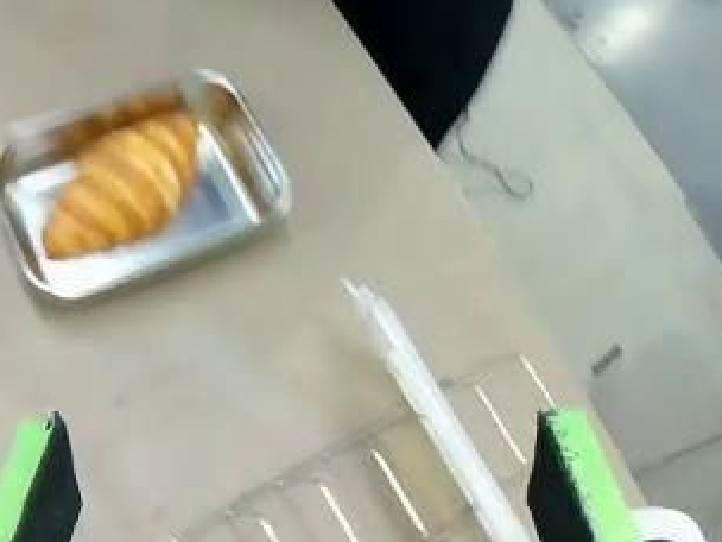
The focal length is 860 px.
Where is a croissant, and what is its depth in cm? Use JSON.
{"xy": [119, 184], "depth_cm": 57.4}
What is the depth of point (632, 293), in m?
1.643
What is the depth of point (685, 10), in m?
2.098
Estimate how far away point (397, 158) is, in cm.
66.6
